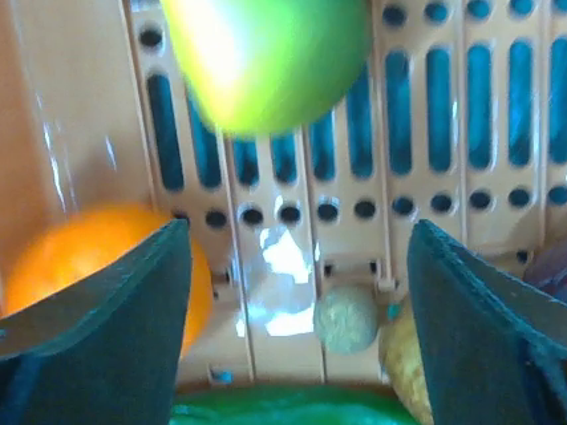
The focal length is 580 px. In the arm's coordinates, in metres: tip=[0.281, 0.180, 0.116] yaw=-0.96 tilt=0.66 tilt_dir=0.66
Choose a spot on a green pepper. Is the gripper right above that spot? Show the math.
Green pepper: at (259, 423)
Going straight down, the gripper lands at: (309, 158)
Error right in the image ≈ -0.020 m
Error up in the image ≈ -0.107 m
Image right, in the arm's axes = (cos(yaw), sin(yaw)) = (cos(-0.96), sin(-0.96)) = (0.574, -0.819)
Image up, in the arm's axes = (-sin(yaw), cos(yaw)) = (0.819, 0.574)
Move = error right × image right + error up × image up = -0.020 × (0.574, -0.819) + (-0.107) × (0.819, 0.574) = (-0.099, -0.045) m
Goal = tip + move = (0.281, 0.180) + (-0.099, -0.045) = (0.182, 0.135) m
Distance to move = √((-0.099)² + (-0.045)²) = 0.109 m
Lined up (within 0.02 m)? 0.109 ≥ 0.02, so no
